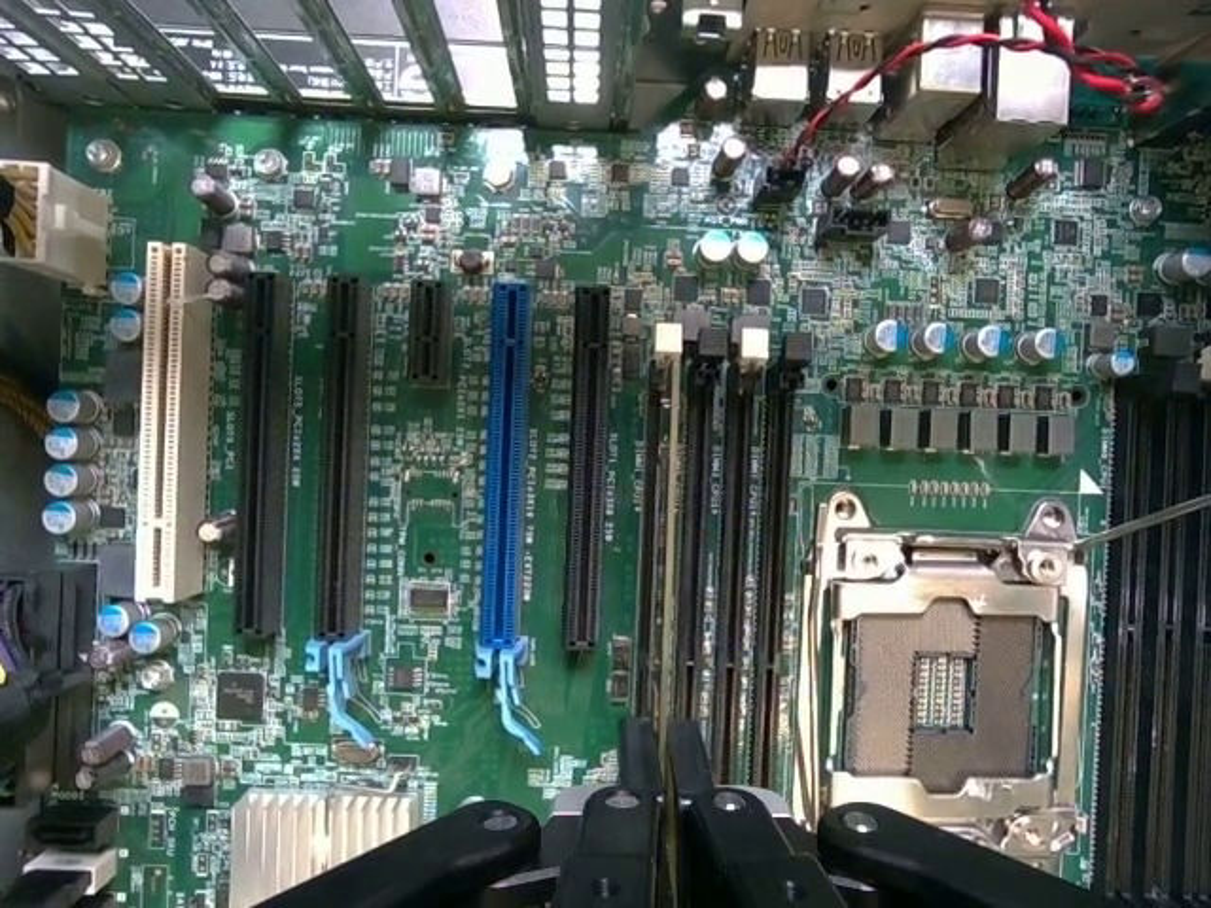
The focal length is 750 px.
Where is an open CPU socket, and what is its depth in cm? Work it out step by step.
Position in the image: (947, 691)
Edge pixels: (800, 666), (1083, 687)
Apparent size = √((1083 − 800)² + (687 − 666)²) = 284 px
Physical size ≈ 7.8 cm
Distance = focal length × physical size / apparent size = 750 × 7.8 / 284 = 20.6 cm
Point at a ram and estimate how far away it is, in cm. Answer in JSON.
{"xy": [665, 568], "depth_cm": 19.3}
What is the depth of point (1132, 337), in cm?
19.8
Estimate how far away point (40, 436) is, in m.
0.186
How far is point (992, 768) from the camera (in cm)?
19.6
